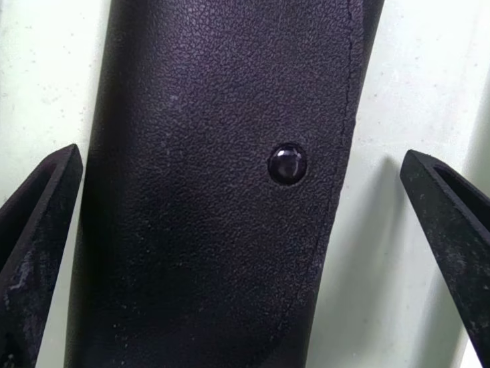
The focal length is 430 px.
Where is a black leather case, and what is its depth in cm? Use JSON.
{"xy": [245, 11], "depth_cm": 9.6}
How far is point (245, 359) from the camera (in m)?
0.111
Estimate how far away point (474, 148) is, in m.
0.129
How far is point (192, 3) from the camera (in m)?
0.095
